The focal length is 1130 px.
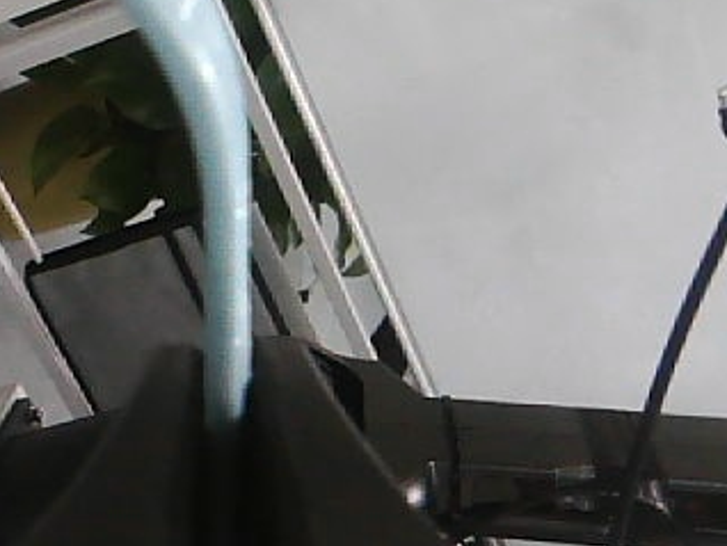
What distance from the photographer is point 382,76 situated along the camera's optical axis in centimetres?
111.9

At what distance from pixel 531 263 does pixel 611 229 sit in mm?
89

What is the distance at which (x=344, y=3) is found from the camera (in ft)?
3.544

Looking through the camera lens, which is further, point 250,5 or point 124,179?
point 124,179

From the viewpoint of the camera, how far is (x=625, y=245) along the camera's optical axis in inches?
47.63

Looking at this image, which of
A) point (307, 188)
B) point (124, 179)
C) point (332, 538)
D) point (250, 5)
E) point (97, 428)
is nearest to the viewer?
point (332, 538)

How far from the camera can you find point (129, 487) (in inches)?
3.42

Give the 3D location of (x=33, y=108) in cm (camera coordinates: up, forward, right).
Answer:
(27.0, 180.7, -54.8)

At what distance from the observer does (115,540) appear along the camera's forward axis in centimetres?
8.0

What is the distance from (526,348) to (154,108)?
737mm

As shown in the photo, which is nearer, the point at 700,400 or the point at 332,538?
the point at 332,538

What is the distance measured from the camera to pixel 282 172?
3.889 feet

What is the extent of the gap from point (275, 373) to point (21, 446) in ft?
1.368

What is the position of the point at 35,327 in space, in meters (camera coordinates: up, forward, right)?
(-0.065, 1.277, -0.377)

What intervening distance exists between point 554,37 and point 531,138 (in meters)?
0.108

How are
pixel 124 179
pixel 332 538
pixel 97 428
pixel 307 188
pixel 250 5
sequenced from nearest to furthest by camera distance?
pixel 332 538 → pixel 97 428 → pixel 250 5 → pixel 307 188 → pixel 124 179

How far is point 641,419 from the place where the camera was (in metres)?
0.501

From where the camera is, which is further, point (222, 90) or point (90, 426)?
point (90, 426)

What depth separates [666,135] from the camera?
114.5 centimetres

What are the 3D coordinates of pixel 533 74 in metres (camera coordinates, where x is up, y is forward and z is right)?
(0.195, 1.111, 0.166)

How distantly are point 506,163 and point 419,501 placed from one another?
0.734m

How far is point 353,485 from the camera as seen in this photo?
0.091 m

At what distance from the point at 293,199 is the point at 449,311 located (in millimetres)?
211
